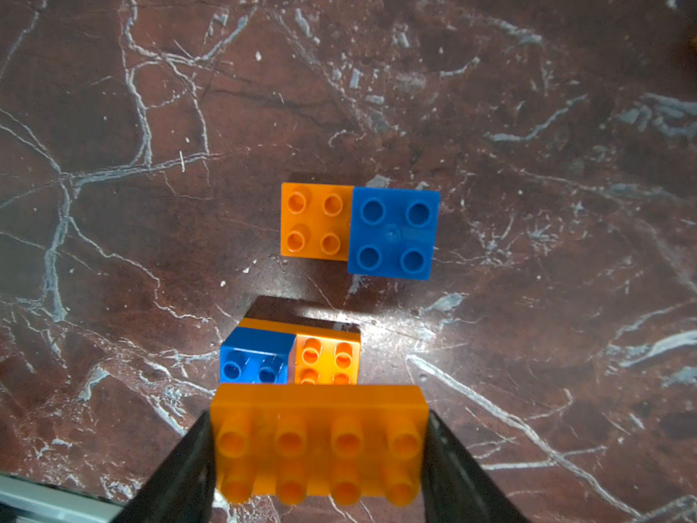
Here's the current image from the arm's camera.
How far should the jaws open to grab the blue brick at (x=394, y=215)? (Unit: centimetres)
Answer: roughly 3.2 cm
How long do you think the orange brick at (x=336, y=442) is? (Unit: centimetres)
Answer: roughly 5.9 cm
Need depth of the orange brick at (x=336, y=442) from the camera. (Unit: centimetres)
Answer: roughly 8.4 cm
